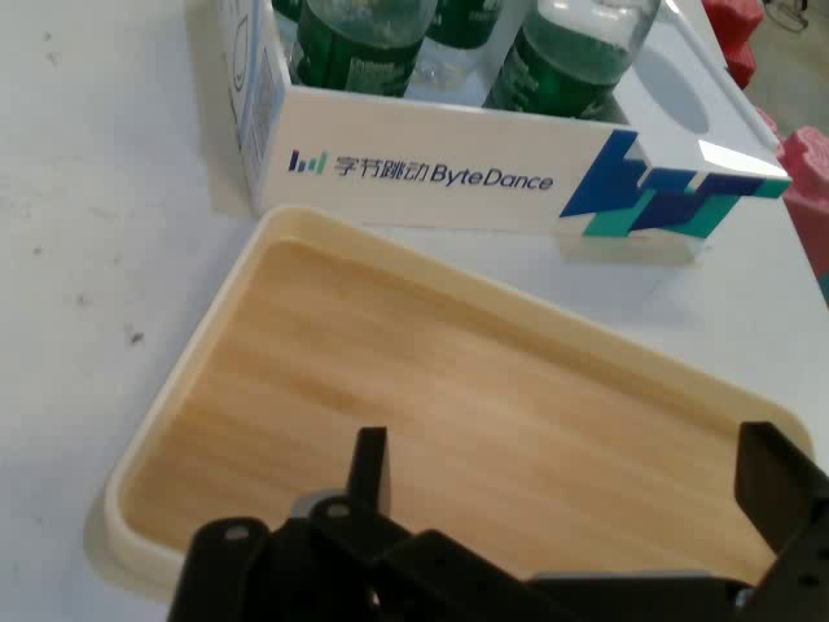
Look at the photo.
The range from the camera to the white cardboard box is 42 centimetres.
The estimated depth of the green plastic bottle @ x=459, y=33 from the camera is 49 centimetres.
